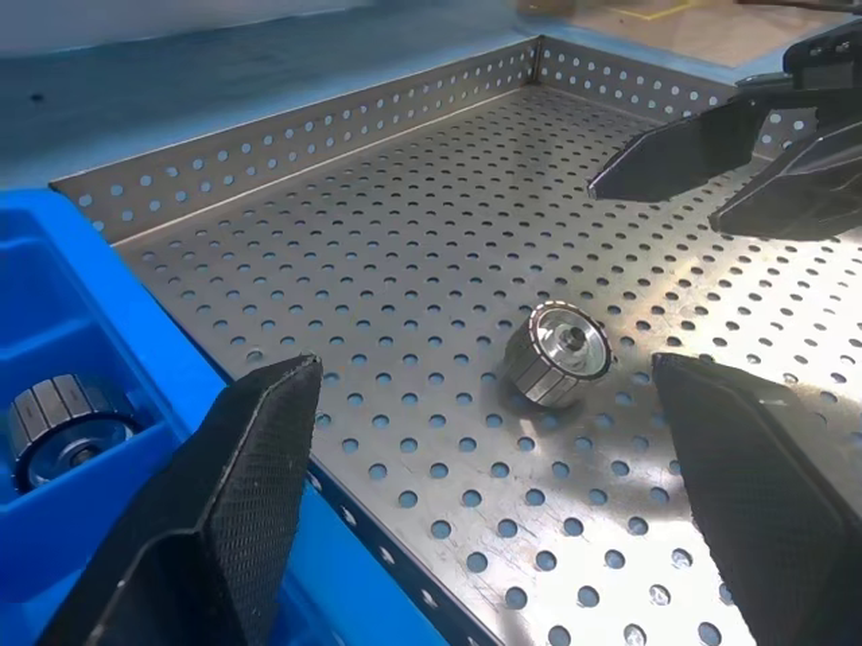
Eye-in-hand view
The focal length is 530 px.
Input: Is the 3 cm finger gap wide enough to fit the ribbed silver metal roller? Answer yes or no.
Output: No.
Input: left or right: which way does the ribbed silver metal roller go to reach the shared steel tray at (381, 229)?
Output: Left.
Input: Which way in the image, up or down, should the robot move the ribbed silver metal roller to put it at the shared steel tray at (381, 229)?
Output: Up.
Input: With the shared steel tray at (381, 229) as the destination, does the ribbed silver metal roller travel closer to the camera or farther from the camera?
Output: Farther.
